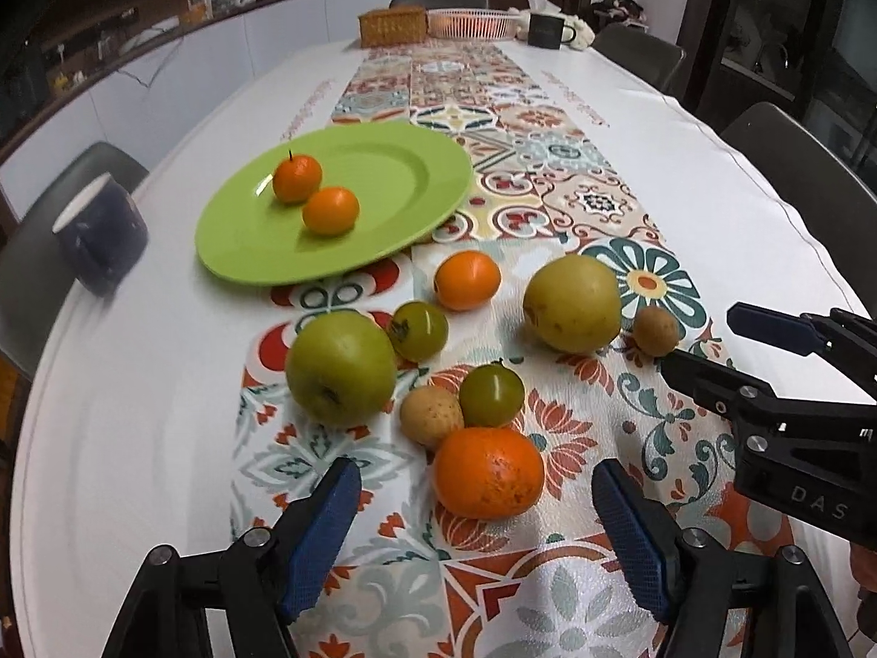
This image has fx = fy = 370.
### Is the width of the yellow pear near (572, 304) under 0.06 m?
yep

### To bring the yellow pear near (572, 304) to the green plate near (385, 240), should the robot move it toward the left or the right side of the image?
left

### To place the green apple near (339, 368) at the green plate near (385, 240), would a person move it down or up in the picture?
up

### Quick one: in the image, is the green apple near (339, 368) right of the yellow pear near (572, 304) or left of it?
left

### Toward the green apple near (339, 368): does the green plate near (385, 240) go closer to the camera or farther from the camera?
closer

